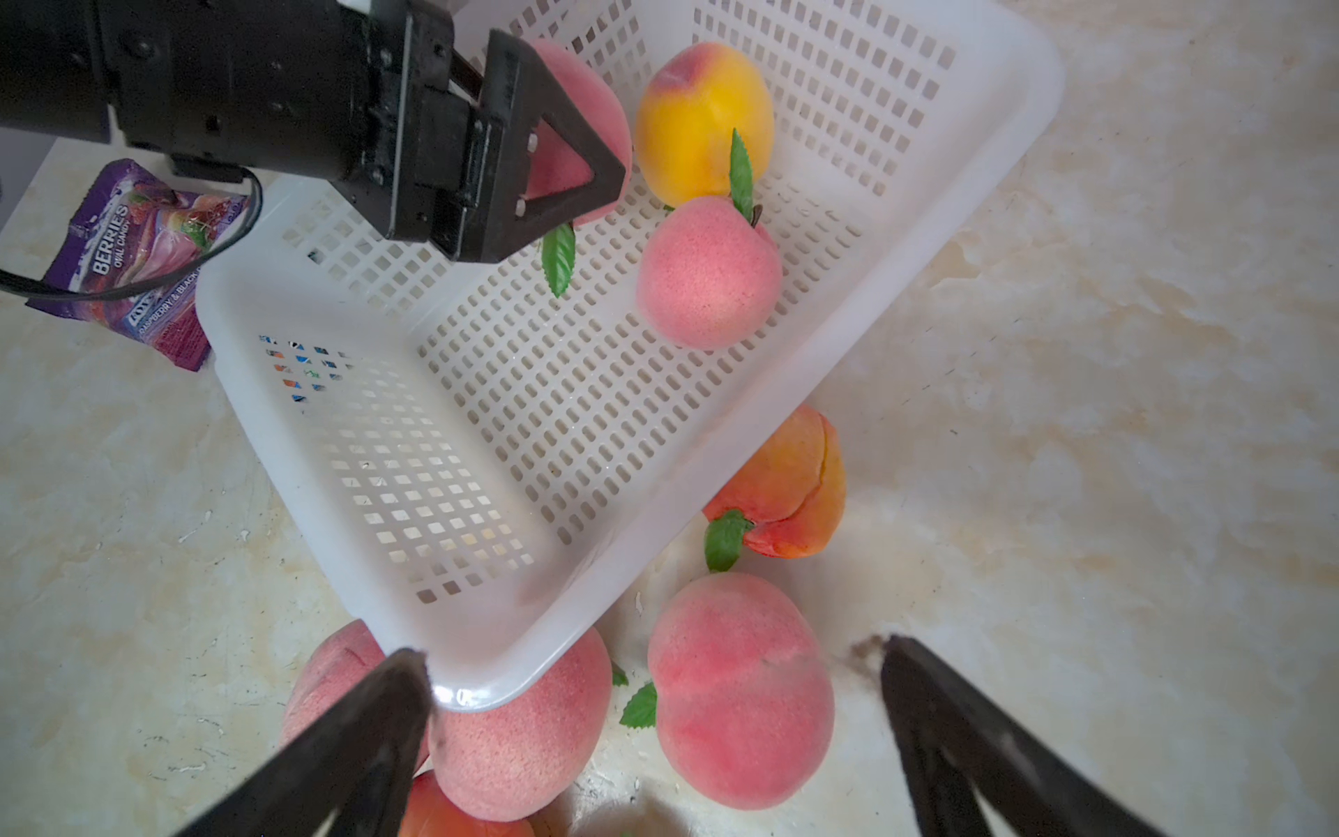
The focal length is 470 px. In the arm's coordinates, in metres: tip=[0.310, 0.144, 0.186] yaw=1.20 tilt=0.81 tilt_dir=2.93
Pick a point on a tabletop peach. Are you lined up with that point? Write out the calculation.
Tabletop peach: pixel (738, 689)
Going straight down, the gripper lands at: (699, 625)
Gap right in the image: about 0.016 m
Gap up in the image: about -0.021 m
Image right, in the arm's axes = (cos(yaw), sin(yaw)) = (cos(1.20), sin(1.20)) = (0.362, 0.932)
Image up, in the arm's axes = (-sin(yaw), cos(yaw)) = (-0.932, 0.362)
Move = gap right * image right + gap up * image up = 0.016 * (0.362, 0.932) + (-0.021) * (-0.932, 0.362) = (0.025, 0.007) m
New position = tip + move = (0.310, 0.144) + (0.025, 0.007) = (0.335, 0.151) m
Distance to move = sqrt(0.025^2 + 0.007^2) = 0.026 m
Lined up (within 0.02 m)? 0.026 >= 0.02, so no
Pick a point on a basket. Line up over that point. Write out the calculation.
Basket: pixel (239, 305)
Going straight down, the gripper lands at: (699, 625)
Gap right in the image: about -0.226 m
Gap up in the image: about 0.137 m
Image right, in the arm's axes = (cos(yaw), sin(yaw)) = (cos(1.20), sin(1.20)) = (0.362, 0.932)
Image up, in the arm's axes = (-sin(yaw), cos(yaw)) = (-0.932, 0.362)
Move = gap right * image right + gap up * image up = -0.226 * (0.362, 0.932) + 0.137 * (-0.932, 0.362) = (-0.209, -0.161) m
New position = tip + move = (0.310, 0.144) + (-0.209, -0.161) = (0.101, -0.017) m
Distance to move = sqrt((-0.209)^2 + (-0.161)^2) = 0.264 m
Lined up before the move (within 0.02 m)? 0.264 >= 0.02, so no
